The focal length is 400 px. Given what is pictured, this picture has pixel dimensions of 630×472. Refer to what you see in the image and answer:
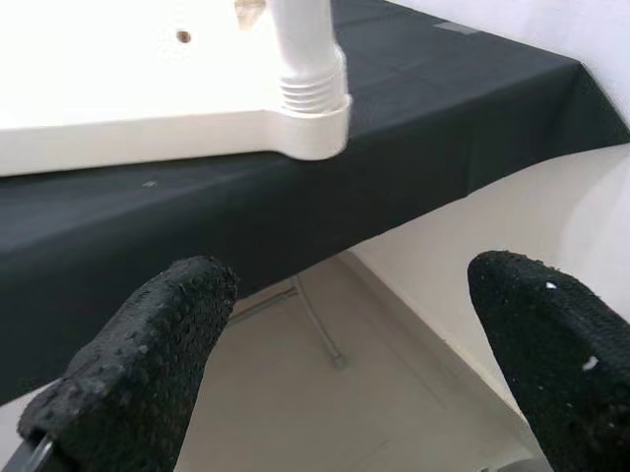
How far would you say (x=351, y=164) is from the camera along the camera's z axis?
0.938ft

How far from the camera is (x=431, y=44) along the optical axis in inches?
18.13

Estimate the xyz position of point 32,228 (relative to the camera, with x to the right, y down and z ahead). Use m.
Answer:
(-0.157, -0.003, 0.217)

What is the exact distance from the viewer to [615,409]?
0.189ft

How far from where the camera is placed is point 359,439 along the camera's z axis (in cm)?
83.2

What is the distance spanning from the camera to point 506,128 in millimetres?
366

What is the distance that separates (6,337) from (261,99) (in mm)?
202

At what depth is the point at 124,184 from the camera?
0.814ft

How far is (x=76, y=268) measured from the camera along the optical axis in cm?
21.7

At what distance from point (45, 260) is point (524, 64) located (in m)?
0.447

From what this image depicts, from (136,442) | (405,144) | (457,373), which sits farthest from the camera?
(457,373)

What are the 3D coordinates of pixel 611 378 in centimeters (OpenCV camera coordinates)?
(4.2, 2.1, 5.7)

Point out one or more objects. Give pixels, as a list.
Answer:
- white tabletop (119,69)

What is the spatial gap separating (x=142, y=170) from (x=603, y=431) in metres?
0.266

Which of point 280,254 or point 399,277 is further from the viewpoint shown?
point 399,277

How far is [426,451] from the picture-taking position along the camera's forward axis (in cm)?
81.9

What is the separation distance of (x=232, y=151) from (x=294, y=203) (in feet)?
0.180
